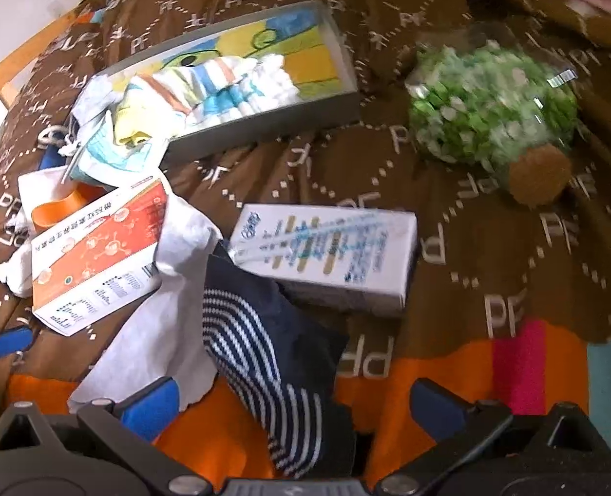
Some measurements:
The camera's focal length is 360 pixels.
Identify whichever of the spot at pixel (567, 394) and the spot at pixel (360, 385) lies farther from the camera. The spot at pixel (360, 385)
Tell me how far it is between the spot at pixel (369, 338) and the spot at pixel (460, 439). 13.0 cm
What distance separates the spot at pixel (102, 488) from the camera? 4.2 cm
